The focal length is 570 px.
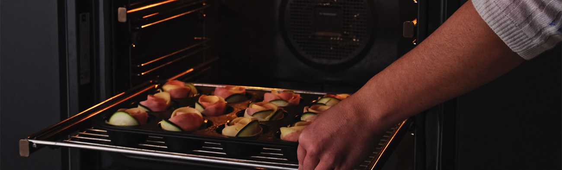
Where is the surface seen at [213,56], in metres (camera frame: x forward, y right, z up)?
(1.83, -0.22, 0.09)

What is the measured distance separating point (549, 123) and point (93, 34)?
106 centimetres

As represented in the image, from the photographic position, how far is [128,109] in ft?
4.45

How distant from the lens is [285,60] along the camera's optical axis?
170cm

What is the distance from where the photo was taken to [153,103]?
142 centimetres

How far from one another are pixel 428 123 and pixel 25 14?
0.99m

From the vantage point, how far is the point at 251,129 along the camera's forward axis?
4.00 feet

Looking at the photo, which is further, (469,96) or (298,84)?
(298,84)

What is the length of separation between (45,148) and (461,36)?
1090 mm

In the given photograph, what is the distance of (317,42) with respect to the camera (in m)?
1.66

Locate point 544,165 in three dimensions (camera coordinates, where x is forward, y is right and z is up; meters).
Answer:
(1.16, 0.54, -0.16)

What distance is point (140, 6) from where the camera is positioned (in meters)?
1.53

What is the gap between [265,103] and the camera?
146 centimetres

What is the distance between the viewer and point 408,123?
4.18 feet

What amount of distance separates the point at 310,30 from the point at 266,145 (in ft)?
1.96

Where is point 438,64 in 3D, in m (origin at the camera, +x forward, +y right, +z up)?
(0.82, 0.23, 0.03)

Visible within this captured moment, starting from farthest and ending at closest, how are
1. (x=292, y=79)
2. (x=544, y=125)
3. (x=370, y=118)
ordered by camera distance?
(x=292, y=79) → (x=544, y=125) → (x=370, y=118)

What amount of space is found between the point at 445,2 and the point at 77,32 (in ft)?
2.81

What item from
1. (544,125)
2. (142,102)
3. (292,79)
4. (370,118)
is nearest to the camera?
(370,118)

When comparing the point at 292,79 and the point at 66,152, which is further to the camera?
the point at 292,79

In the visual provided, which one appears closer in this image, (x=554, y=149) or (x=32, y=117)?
(x=554, y=149)

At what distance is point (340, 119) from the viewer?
93cm

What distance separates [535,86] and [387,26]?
50 cm
